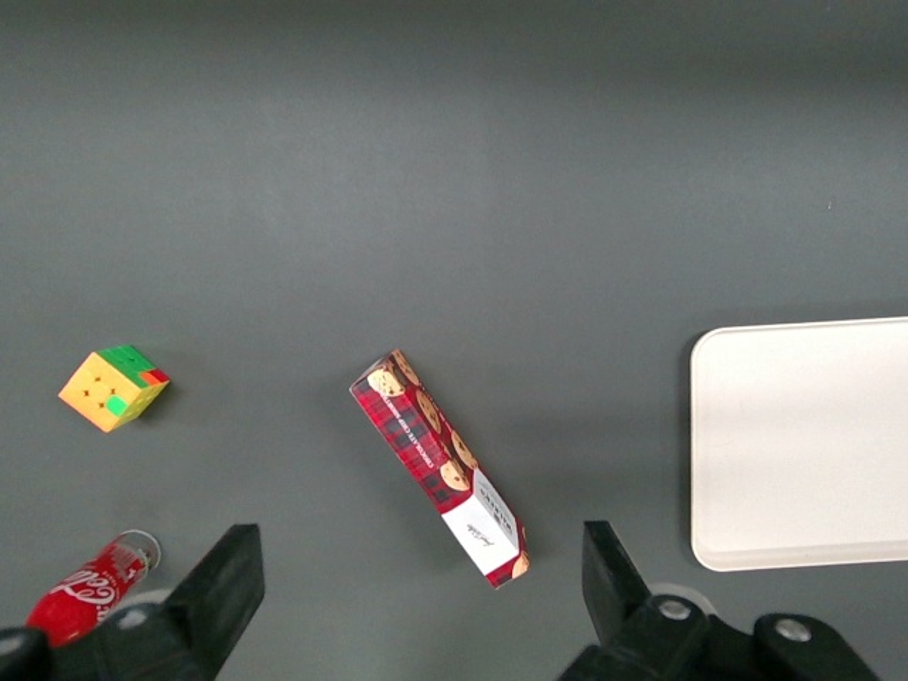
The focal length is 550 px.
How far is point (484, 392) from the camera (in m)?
0.578
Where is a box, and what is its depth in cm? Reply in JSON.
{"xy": [389, 390], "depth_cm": 49.2}
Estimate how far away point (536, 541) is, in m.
0.599
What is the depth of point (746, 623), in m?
0.611
